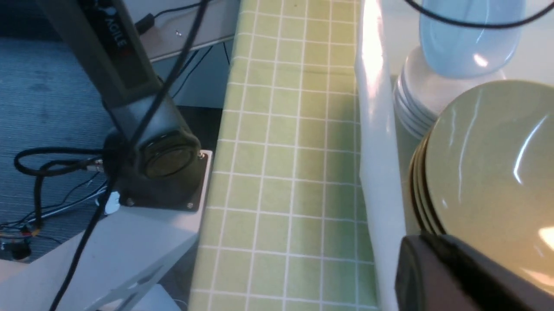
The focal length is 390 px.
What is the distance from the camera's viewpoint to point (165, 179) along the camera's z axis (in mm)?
417

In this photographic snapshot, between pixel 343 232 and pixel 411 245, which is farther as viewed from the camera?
pixel 343 232

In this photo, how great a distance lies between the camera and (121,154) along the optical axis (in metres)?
0.387

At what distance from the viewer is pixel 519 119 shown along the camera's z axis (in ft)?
1.415

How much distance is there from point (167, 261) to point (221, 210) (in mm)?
94

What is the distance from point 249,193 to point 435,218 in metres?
0.217

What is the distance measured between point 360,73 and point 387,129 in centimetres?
7.4

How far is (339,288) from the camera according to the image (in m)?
0.428

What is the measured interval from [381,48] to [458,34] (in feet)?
0.303

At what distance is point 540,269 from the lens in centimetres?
36.1

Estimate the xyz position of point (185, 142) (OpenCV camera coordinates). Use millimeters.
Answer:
(-98, -20, 387)

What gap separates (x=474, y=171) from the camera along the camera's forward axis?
1.397 feet

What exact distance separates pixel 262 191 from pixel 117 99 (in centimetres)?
21.0

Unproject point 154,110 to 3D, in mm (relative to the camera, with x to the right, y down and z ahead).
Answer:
(-115, -46, 348)

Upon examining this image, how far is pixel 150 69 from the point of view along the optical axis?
0.328 metres

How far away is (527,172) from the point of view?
434 millimetres

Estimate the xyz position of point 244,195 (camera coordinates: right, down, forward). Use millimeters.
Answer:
(-49, 39, 478)

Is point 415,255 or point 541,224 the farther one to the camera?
point 541,224

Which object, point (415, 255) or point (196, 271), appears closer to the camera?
point (415, 255)

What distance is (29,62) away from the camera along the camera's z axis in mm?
1480

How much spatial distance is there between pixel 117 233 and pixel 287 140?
238mm
